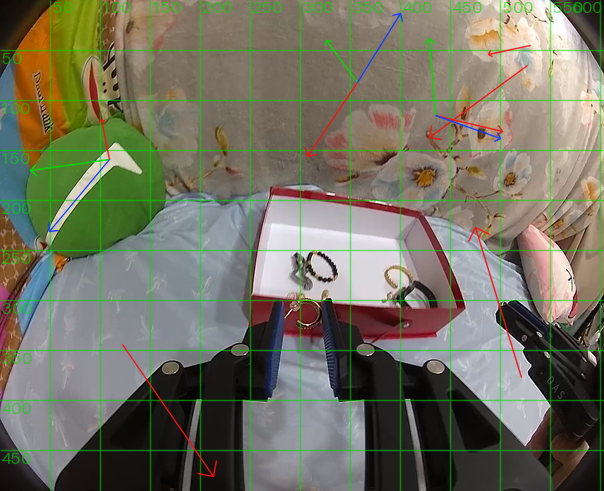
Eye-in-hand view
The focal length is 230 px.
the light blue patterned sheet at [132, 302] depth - 11.6 inches
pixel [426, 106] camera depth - 14.1 inches
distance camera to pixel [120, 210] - 14.8 inches
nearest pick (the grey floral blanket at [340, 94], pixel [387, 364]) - pixel [387, 364]
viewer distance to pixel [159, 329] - 10.8 inches
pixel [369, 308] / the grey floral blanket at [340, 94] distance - 14.4 inches
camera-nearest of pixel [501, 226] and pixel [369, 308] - pixel [369, 308]
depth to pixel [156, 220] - 17.9 inches
